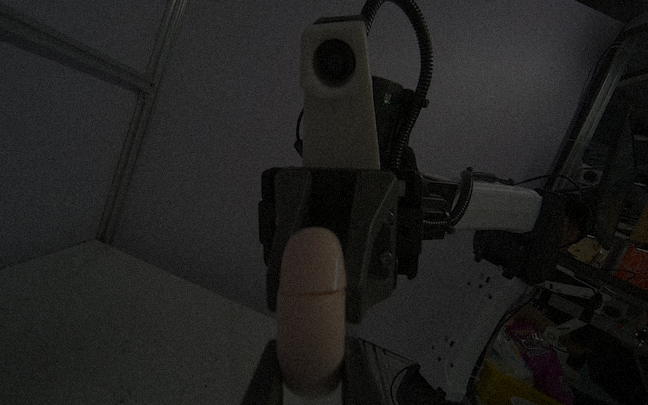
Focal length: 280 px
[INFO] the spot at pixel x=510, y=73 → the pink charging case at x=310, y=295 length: 83.7 centimetres
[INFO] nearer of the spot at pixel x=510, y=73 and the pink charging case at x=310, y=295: the pink charging case at x=310, y=295
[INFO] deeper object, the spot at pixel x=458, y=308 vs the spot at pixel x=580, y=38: the spot at pixel x=580, y=38
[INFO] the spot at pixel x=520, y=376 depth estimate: 75.5 centimetres
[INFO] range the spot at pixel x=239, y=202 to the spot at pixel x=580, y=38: 91.8 centimetres
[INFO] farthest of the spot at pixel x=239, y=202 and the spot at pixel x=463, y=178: the spot at pixel x=239, y=202
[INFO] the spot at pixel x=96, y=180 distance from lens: 65.9 centimetres
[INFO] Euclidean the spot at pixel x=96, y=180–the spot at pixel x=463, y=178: 77.2 centimetres
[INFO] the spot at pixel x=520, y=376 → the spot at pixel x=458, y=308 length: 48.5 centimetres
